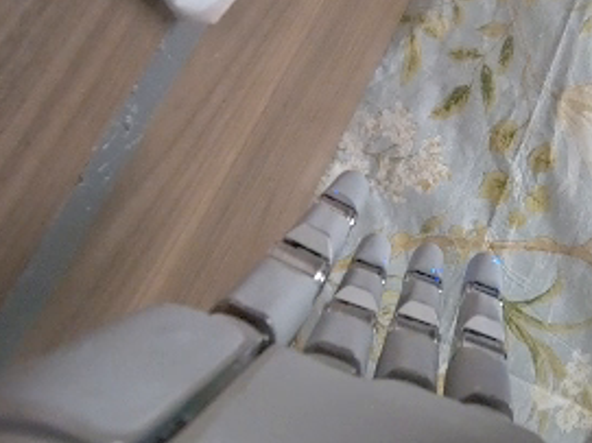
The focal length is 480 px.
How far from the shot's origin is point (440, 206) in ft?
1.503

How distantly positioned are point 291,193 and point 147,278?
0.166 metres

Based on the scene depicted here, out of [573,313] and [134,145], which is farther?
[573,313]

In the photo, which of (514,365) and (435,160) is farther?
(435,160)

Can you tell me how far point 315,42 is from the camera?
356mm

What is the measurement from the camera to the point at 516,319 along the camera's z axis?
421 millimetres

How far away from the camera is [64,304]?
24.0cm

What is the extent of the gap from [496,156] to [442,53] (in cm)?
11.4

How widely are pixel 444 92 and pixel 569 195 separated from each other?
0.517 feet

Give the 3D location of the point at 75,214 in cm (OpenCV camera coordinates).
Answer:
(-7.9, -0.1, 22.4)

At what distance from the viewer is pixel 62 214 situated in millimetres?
219

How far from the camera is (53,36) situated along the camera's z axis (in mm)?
186

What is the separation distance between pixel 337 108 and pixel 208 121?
0.190 metres

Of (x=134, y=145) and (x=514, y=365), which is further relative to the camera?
(x=514, y=365)

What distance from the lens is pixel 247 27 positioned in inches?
10.89

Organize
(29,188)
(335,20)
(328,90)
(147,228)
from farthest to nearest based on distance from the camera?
(328,90) → (335,20) → (147,228) → (29,188)

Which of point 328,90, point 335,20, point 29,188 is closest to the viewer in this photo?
point 29,188

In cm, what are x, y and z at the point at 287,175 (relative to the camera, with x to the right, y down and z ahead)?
(-0.2, -3.2, 40.5)

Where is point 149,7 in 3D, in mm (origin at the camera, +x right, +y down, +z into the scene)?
(-49, -73, 214)

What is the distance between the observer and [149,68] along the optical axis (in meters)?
0.227

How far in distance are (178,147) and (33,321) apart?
0.091m

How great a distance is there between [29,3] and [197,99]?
3.68 inches

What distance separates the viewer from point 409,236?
459 millimetres
